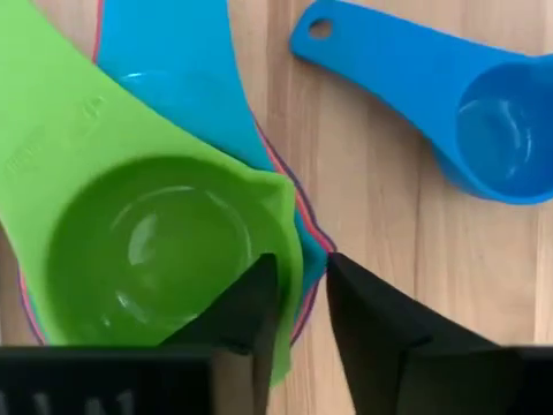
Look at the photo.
Question: Along the viewing direction, how far away is the stacked rims seen at 298,251?
Answer: 10.4 cm.

Question: what depth is the point seen at 507,127 at
Answer: 17.6 cm.

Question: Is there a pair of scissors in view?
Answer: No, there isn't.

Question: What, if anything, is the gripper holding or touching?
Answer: Possibly the rim of the stacked cups; it's unclear.

Question: closer to camera: the green cup seen at 146,241 or the spot at 445,170?
Answer: The green cup seen at 146,241.

Question: How distant is the point seen at 507,127 from the stacked rims seen at 298,251?
Answer: 13.4 cm.

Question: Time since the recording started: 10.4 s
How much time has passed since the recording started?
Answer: 10.4 s

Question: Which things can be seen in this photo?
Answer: A stack of colorful measuring cups with a green one on top, a separate blue measuring cup, a wooden surface and black gripper fingers.

